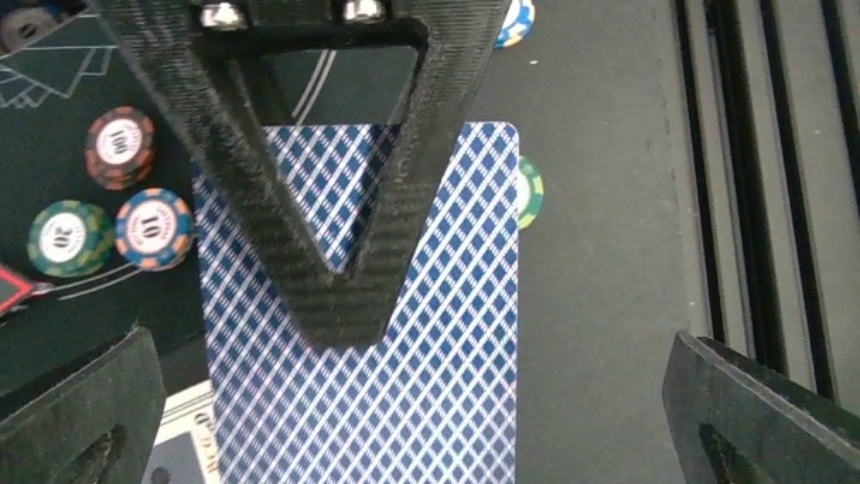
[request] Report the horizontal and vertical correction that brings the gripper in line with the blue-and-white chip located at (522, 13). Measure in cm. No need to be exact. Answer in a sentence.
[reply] To point right at the blue-and-white chip located at (522, 13), I need to shift 6 cm right and 2 cm up.
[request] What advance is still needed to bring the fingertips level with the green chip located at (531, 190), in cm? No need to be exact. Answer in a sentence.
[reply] Moving straight along its axis, the tool tip reaches the level of the green chip located at (531, 190) after 16 cm.
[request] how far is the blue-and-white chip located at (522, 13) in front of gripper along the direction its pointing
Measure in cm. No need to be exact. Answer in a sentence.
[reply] Counting only the direction the gripper points, the blue-and-white chip located at (522, 13) is ahead of the jaw tips by 23 cm.
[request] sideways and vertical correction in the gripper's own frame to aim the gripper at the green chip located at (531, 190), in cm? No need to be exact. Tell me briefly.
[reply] Move 5 cm right and 5 cm down.
